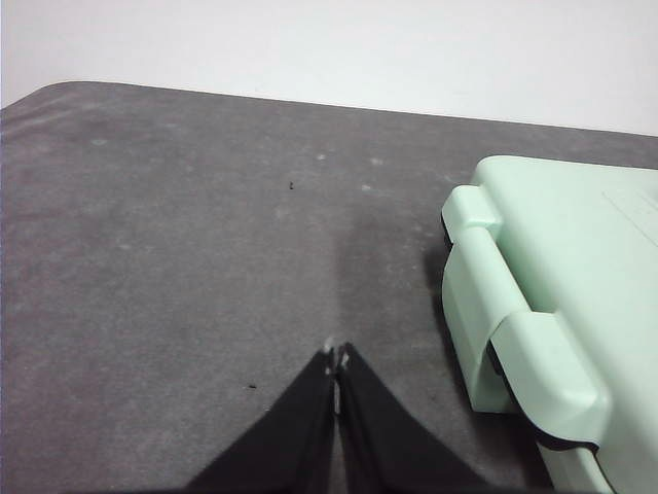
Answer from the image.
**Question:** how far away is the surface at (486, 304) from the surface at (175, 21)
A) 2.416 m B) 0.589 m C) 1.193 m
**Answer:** B

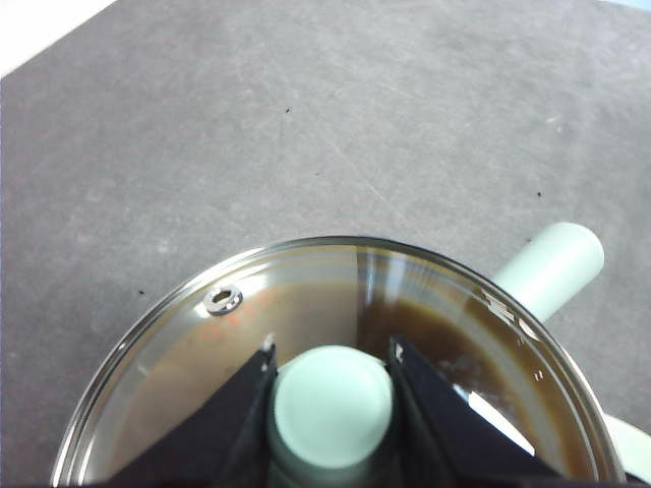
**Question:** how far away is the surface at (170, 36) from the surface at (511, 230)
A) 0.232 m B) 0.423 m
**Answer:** B

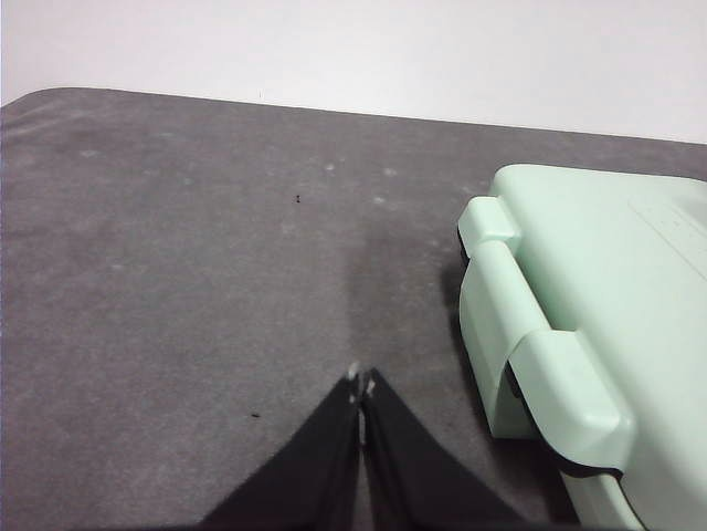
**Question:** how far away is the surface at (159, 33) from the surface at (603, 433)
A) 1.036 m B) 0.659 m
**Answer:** B

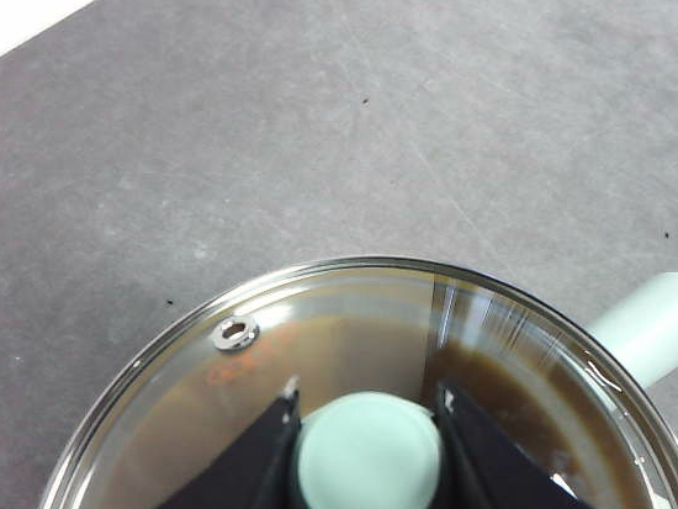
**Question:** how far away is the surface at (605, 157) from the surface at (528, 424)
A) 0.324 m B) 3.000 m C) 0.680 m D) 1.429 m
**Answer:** A

